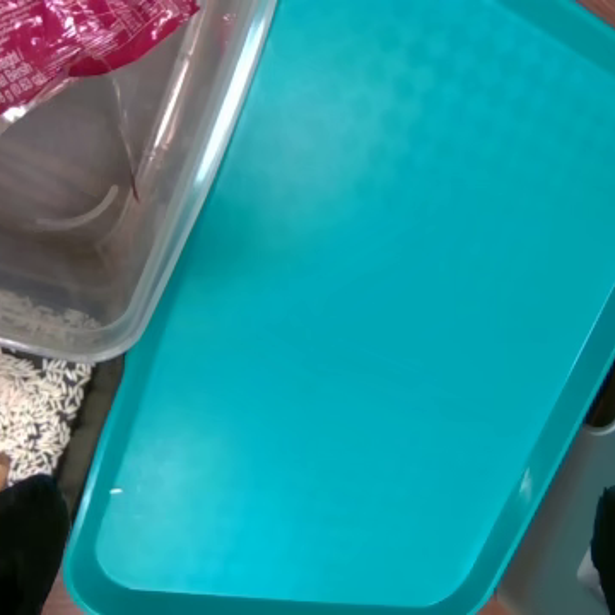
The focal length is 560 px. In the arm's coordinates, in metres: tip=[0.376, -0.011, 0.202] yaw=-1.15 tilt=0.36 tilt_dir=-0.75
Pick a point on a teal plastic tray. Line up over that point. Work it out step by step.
Teal plastic tray: pixel (463, 171)
Where the gripper would land: (197, 254)
Error right in the image ≈ 0.150 m
Error up in the image ≈ 0.038 m
Image right, in the arm's axes = (cos(yaw), sin(yaw)) = (cos(-1.15), sin(-1.15)) = (0.408, -0.913)
Image up, in the arm's axes = (-sin(yaw), cos(yaw)) = (0.913, 0.408)
Move = error right · image right + error up · image up = 0.150 · (0.408, -0.913) + 0.038 · (0.913, 0.408) = (0.096, -0.121) m
New position = tip + move = (0.376, -0.011) + (0.096, -0.121) = (0.472, -0.132) m
Distance to move = √(0.096² + (-0.121)²) = 0.154 m
Lined up before the move (within 0.02 m)? 0.154 ≥ 0.02, so no
